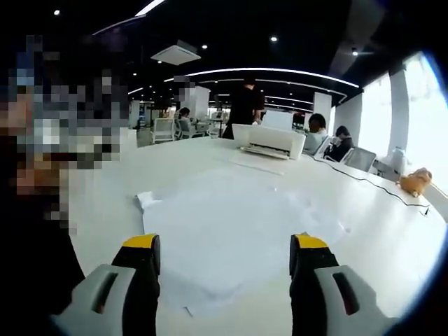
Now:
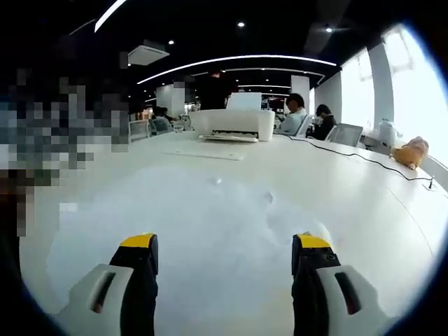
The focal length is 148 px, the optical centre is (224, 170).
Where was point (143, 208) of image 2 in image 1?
[230, 203]
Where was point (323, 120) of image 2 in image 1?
[342, 141]
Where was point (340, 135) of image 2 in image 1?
[355, 158]
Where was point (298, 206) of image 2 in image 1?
[325, 210]
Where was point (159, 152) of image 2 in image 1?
[210, 158]
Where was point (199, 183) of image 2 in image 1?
[262, 189]
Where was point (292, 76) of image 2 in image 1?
[316, 93]
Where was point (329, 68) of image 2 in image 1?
[351, 89]
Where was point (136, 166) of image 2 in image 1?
[197, 167]
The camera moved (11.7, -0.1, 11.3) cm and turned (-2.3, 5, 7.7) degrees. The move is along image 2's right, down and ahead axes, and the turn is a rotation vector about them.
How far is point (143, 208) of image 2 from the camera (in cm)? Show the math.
Match in image 1: (230, 203)
Lens distortion: too large to triangulate
Depth by eye ≈ 19.2 cm
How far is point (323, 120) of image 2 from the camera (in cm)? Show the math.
Match in image 1: (342, 141)
Lens distortion: too large to triangulate
Depth by eye ≈ 187.5 cm
